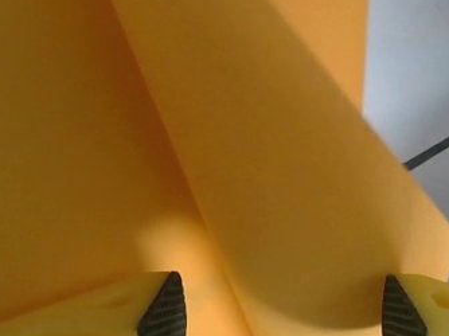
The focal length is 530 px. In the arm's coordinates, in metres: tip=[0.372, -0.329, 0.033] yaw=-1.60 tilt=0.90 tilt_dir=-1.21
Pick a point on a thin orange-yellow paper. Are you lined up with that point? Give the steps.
Thin orange-yellow paper: pixel (312, 211)
Spot straight below the gripper: (266, 289)
Error right in the image ≈ 0.005 m
Error up in the image ≈ 0.015 m
Image right, in the arm's axes = (cos(yaw), sin(yaw)) = (cos(-1.60), sin(-1.60)) = (-0.029, -1.000)
Image up, in the arm's axes = (-sin(yaw), cos(yaw)) = (1.000, -0.029)
Move = error right × image right + error up × image up = 0.005 × (-0.029, -1.000) + 0.015 × (1.000, -0.029) = (0.015, -0.005) m
Target = tip + move = (0.372, -0.329) + (0.015, -0.005) = (0.387, -0.334) m
Length of the move = √(0.015² + (-0.005)²) = 0.016 m
Lined up (within 0.02 m)? 0.016 < 0.02, so yes
